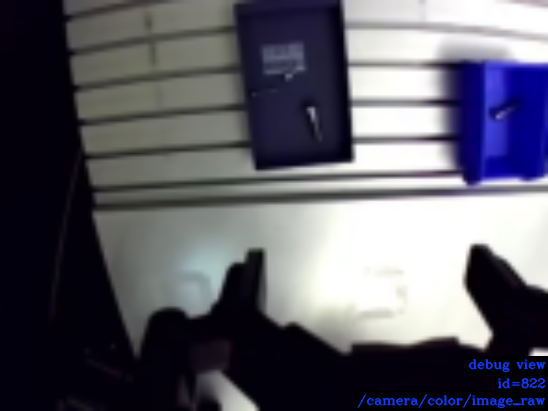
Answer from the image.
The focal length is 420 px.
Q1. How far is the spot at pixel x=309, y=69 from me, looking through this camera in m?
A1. 0.495 m

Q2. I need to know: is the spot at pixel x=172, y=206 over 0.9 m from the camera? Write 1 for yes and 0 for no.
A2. 0

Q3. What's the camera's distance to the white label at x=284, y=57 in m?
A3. 0.489 m

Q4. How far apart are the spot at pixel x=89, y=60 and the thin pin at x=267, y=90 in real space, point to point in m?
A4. 0.247 m

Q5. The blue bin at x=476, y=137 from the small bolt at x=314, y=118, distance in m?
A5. 0.205 m

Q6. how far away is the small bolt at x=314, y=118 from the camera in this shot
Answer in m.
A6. 0.506 m

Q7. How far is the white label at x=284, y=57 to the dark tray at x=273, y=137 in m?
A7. 0.103 m

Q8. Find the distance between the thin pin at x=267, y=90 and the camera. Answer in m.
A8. 0.503 m

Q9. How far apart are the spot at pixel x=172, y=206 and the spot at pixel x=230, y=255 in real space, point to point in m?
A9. 0.109 m

